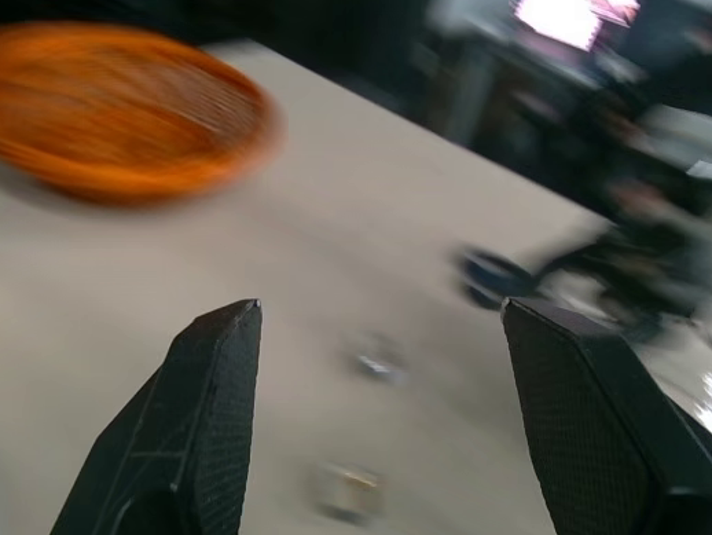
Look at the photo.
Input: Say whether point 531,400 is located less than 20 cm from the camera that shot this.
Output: Yes.
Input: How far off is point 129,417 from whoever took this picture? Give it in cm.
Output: 6.5 cm.
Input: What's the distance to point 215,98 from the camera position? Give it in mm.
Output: It's 589 mm away.
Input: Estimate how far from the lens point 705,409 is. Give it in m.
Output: Point 705,409 sits about 0.482 m away.
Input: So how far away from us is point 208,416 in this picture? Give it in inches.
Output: Looks like 2.5 in.
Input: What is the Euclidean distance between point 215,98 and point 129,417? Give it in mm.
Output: Roughly 575 mm in a straight line.
